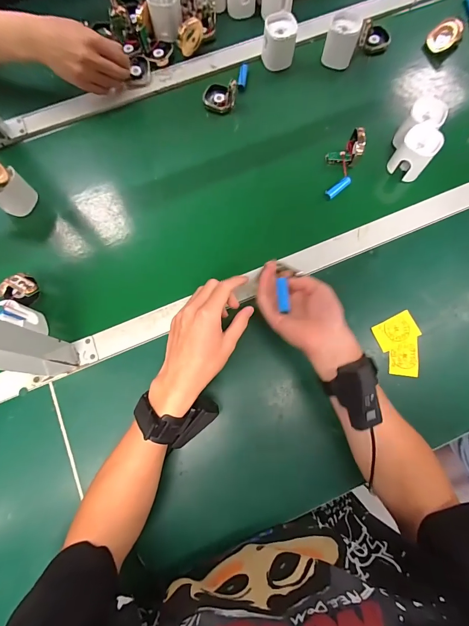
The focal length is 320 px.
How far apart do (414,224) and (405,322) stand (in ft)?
0.561

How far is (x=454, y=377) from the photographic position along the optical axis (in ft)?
1.567

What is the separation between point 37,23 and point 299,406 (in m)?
0.706

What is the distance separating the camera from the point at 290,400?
495 mm

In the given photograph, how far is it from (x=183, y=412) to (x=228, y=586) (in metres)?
0.171

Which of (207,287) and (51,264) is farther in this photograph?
(51,264)

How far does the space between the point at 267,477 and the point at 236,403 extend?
0.378 feet

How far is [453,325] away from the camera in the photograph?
49.8 cm

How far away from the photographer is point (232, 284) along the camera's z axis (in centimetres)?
36.6

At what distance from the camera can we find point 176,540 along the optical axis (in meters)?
0.427

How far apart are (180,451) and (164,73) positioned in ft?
2.259

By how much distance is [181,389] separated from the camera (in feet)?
1.130

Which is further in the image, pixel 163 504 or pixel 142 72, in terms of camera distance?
pixel 142 72

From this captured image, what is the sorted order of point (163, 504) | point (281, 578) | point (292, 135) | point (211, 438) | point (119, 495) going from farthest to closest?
point (292, 135), point (211, 438), point (163, 504), point (119, 495), point (281, 578)

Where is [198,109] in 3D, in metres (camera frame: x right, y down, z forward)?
(-0.070, -0.390, 0.617)

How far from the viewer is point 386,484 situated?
0.362 metres

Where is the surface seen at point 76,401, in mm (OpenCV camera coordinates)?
(-231, 129, 469)

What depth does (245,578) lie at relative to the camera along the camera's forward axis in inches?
12.51

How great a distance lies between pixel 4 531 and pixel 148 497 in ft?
0.866

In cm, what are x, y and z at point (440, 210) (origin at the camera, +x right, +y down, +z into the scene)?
(34.7, -17.2, 54.0)

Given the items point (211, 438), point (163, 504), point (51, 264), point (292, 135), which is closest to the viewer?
point (163, 504)

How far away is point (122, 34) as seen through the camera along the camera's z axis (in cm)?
63.0

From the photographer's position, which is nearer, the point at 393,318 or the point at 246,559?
the point at 246,559
